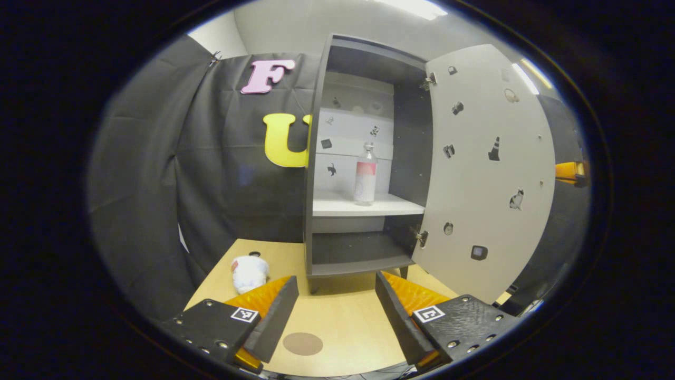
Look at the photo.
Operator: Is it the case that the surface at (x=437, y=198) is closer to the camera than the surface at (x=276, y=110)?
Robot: Yep.
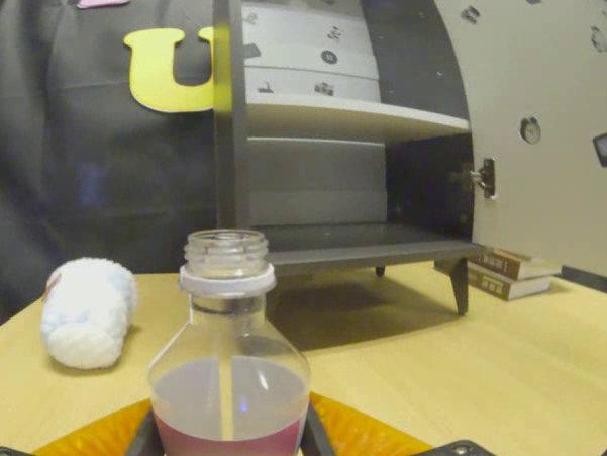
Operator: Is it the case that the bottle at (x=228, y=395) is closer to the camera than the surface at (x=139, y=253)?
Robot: Yep.
